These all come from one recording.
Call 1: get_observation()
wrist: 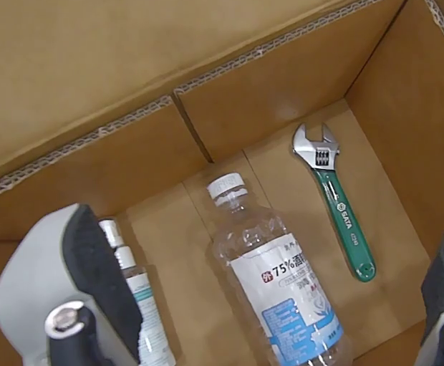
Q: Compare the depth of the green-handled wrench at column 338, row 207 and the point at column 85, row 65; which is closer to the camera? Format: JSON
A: {"result": "point at column 85, row 65"}
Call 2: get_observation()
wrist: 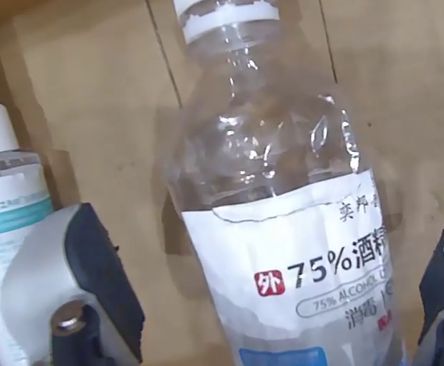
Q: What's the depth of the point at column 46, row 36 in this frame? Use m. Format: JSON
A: {"result_m": 0.151}
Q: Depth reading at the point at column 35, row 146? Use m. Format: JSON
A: {"result_m": 0.165}
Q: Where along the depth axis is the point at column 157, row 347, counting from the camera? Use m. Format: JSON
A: {"result_m": 0.177}
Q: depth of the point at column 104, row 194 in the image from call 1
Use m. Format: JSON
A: {"result_m": 0.257}
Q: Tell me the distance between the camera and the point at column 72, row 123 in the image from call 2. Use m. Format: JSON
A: {"result_m": 0.158}
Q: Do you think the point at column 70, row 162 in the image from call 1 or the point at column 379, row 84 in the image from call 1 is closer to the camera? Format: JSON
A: {"result": "point at column 70, row 162 in the image from call 1"}
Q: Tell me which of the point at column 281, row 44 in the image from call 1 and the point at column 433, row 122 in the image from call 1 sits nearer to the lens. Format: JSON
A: {"result": "point at column 281, row 44 in the image from call 1"}
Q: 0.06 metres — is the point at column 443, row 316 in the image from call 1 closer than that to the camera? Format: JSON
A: {"result": false}
